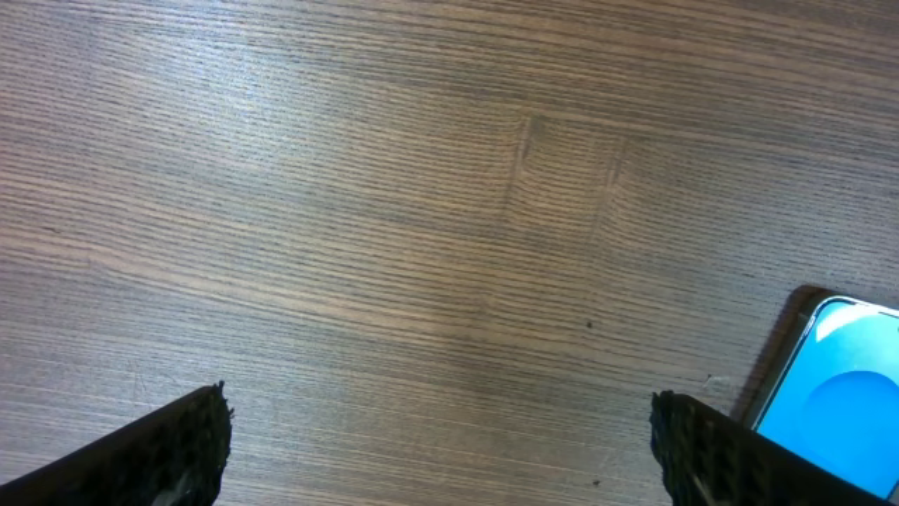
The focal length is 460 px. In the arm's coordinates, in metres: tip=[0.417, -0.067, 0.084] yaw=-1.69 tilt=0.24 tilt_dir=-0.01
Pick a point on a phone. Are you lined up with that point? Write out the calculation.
Phone: at (825, 412)
Going straight down, the gripper lands at: (454, 285)
Error right in the image ≈ 0.158 m
Error up in the image ≈ -0.051 m
Image right, in the arm's axes = (cos(yaw), sin(yaw)) = (cos(-1.69), sin(-1.69)) = (-0.119, -0.993)
Image up, in the arm's axes = (-sin(yaw), cos(yaw)) = (0.993, -0.119)
Move = error right × image right + error up × image up = 0.158 × (-0.119, -0.993) + (-0.051) × (0.993, -0.119) = (-0.069, -0.151) m
New position = tip + move = (0.417, -0.067) + (-0.069, -0.151) = (0.348, -0.218) m
Distance to move = √((-0.069)² + (-0.151)²) = 0.166 m
Lined up (within 0.02 m)? 0.166 ≥ 0.02, so no
